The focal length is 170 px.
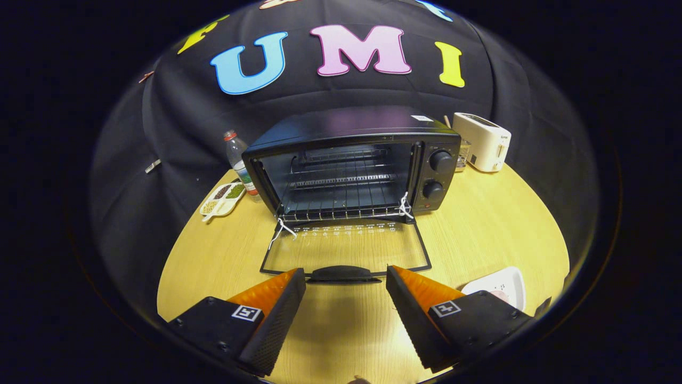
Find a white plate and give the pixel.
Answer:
(500, 285)

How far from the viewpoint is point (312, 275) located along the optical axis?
9.74 inches

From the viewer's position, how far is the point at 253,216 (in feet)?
1.25

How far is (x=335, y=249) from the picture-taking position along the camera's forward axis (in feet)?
0.95

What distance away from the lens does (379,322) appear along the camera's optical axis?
0.19 metres

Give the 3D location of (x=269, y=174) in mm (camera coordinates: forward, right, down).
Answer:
(280, -133, -48)

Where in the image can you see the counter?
[479,234]

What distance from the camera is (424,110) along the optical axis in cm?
59.4

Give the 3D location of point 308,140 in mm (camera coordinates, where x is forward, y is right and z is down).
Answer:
(221, -51, -92)

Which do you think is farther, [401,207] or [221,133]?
[221,133]

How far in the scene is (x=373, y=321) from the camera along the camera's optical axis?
18.9 centimetres

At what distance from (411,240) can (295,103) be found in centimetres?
64.4

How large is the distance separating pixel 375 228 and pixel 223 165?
0.80 meters

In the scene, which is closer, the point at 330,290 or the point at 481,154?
the point at 330,290

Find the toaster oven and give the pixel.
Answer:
[351,160]

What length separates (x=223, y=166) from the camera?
2.317 ft

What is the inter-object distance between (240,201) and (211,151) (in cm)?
47.8

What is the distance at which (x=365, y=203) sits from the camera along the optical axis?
0.33 m

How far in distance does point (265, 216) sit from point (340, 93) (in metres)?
0.55

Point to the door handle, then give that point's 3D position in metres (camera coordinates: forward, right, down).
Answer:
[343,273], at (0.244, -0.003, 0.130)

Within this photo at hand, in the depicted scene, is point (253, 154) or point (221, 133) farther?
point (221, 133)
